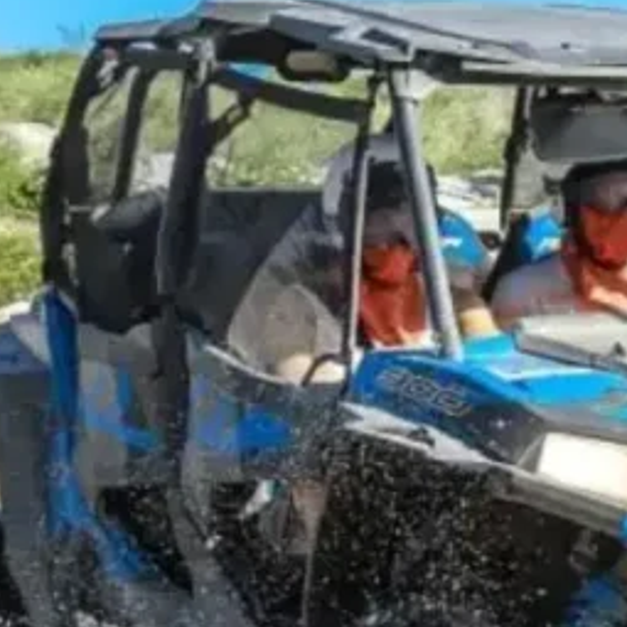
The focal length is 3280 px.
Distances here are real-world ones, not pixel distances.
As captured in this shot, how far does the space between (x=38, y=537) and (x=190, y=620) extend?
98cm

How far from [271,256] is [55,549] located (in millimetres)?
1358

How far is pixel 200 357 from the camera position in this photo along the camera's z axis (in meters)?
7.22

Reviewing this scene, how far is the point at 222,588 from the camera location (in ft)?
23.7

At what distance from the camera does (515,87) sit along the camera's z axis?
6.85m

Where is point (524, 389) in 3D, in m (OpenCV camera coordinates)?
(0.40, 0.14, 6.20)

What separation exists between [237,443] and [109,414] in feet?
2.94

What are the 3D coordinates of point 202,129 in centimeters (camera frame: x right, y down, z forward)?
(-25, -42, 746)

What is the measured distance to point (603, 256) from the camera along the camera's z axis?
739cm

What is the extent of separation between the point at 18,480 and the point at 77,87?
3.34 ft

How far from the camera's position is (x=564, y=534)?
21.0 ft

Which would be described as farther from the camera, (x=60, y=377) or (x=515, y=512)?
(x=60, y=377)

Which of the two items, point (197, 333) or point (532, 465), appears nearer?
point (532, 465)

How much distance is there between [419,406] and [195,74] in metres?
1.43

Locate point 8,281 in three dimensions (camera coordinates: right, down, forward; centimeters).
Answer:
(-254, -27, 2737)

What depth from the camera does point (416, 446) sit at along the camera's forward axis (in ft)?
20.5

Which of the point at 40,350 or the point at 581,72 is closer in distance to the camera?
the point at 581,72

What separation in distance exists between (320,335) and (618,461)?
107cm

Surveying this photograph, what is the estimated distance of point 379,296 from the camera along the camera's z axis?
6.91m

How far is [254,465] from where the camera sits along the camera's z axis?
6.94 metres

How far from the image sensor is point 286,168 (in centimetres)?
731
